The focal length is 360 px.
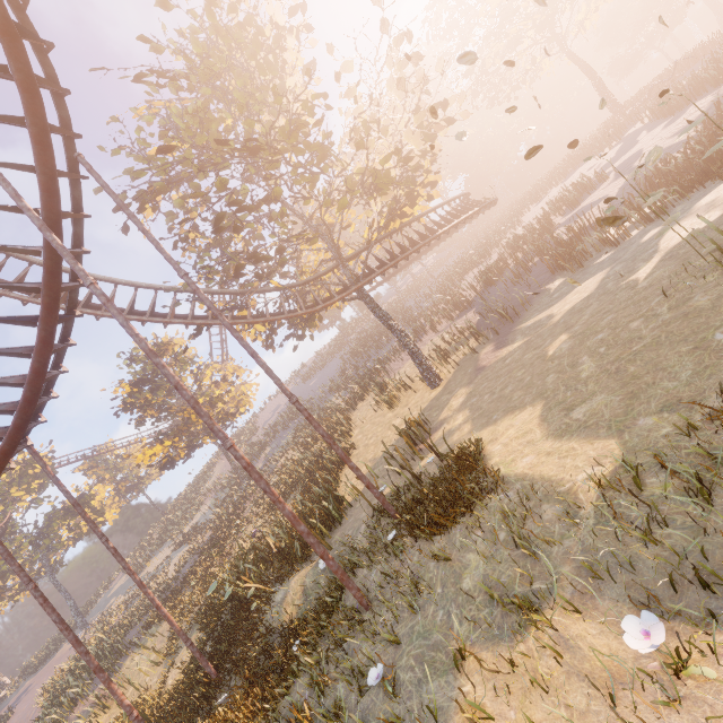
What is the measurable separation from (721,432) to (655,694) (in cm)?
292

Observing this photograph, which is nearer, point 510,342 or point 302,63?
point 510,342

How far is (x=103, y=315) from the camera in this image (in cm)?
1565

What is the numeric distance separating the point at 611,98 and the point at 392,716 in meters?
47.7

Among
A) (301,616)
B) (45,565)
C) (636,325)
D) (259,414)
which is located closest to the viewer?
(636,325)

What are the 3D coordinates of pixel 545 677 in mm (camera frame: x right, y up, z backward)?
(1726, -2968, -3398)

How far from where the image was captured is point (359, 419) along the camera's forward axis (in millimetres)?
23094

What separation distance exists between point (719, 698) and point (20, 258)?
23.0m

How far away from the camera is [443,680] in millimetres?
4184

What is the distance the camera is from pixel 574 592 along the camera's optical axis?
13.1ft

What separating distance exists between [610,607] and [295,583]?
942 centimetres

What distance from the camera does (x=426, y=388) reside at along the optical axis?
63.1ft

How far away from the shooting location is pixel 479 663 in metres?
3.82

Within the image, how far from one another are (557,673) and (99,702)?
25004mm

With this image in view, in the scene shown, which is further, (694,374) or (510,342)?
(510,342)

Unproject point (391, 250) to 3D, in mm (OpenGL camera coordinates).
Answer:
(1716, 6377, -20719)

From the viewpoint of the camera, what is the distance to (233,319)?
59.1ft

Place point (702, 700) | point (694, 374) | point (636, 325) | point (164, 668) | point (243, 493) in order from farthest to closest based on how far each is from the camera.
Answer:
1. point (243, 493)
2. point (164, 668)
3. point (636, 325)
4. point (694, 374)
5. point (702, 700)

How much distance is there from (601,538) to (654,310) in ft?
18.3

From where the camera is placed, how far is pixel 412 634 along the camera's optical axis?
503cm

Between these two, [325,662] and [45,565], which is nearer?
[325,662]

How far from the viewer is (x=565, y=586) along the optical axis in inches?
162

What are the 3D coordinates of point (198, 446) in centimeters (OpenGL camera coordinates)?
(-1314, -686, -2909)
